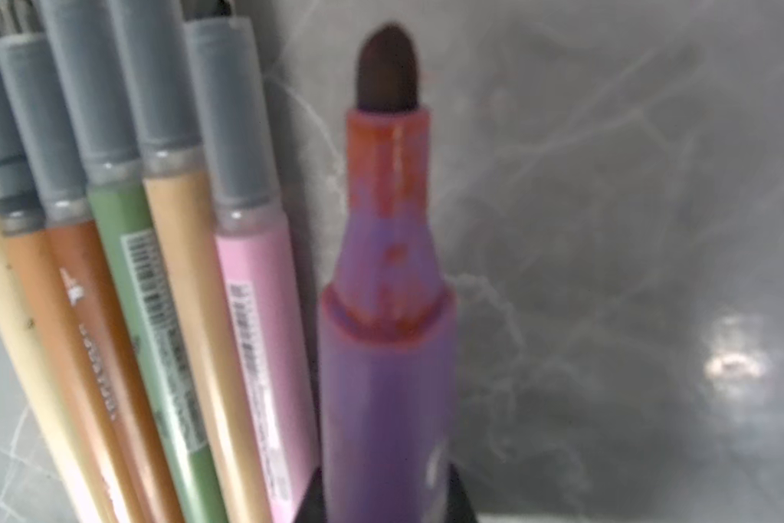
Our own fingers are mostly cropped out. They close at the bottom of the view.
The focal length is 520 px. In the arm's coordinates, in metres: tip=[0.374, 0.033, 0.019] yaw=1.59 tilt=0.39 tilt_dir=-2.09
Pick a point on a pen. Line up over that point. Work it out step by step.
Pen: pixel (251, 233)
Where the gripper would land: (386, 461)
Offset right in the picture ≈ -0.018 m
Offset up in the picture ≈ 0.047 m
Picture right, in the arm's axes = (cos(yaw), sin(yaw)) = (cos(1.59), sin(1.59)) = (-0.019, 1.000)
Picture up, in the arm's axes = (-sin(yaw), cos(yaw)) = (-1.000, -0.019)
Move = offset right · picture right + offset up · picture up = -0.018 · (-0.019, 1.000) + 0.047 · (-1.000, -0.019) = (-0.047, -0.019) m
Target = tip + move = (0.374, 0.033) + (-0.047, -0.019) = (0.327, 0.014) m
Distance to move = √((-0.047)² + (-0.019)²) = 0.051 m
Lined up to begin with (within 0.02 m)? 0.051 ≥ 0.02, so no
